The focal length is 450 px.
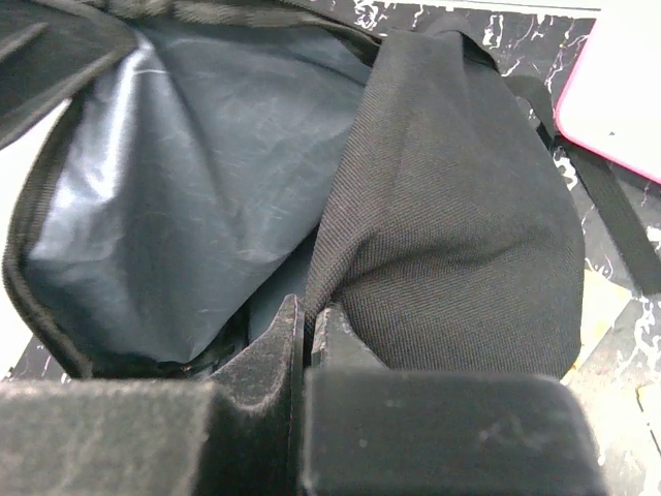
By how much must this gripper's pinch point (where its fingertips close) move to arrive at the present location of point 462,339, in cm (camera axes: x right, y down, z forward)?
(5.0, 1.2, 0.2)

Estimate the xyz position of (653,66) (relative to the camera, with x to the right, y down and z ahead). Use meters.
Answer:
(0.245, -0.137, 0.333)

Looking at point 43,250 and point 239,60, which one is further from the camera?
point 239,60

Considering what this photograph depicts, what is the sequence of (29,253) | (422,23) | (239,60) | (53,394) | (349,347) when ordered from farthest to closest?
1. (422,23)
2. (239,60)
3. (29,253)
4. (349,347)
5. (53,394)

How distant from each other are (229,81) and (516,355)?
177mm

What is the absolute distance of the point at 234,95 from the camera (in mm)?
223

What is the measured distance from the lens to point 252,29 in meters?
0.21

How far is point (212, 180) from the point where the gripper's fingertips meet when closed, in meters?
0.12

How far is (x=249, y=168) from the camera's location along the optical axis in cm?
24.3

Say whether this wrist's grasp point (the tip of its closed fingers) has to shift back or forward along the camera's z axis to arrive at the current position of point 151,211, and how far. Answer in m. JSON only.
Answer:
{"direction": "forward", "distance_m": 0.075}

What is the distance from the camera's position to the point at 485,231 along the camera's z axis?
0.15 metres

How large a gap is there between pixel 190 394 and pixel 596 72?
43.0 centimetres

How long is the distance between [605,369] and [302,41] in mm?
333

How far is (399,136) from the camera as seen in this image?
15.3cm

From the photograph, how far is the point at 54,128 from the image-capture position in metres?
0.19

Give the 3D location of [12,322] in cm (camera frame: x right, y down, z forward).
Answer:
(-46.1, 10.9, 65.1)

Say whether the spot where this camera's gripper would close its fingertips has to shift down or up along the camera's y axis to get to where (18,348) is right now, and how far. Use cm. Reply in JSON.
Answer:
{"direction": "down", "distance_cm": 12.4}

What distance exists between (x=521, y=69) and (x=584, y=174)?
0.446 feet

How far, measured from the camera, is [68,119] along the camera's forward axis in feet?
0.62

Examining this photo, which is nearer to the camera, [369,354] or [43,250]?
[369,354]

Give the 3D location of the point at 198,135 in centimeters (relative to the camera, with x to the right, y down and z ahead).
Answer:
(-6.6, -5.6, 22.5)

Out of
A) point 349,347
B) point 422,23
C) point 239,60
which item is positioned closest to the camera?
point 349,347

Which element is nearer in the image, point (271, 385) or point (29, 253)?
point (271, 385)

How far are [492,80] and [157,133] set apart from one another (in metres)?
0.17

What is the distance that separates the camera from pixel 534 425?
0.03m

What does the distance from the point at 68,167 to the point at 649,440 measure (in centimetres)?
41.3

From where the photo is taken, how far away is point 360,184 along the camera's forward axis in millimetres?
137
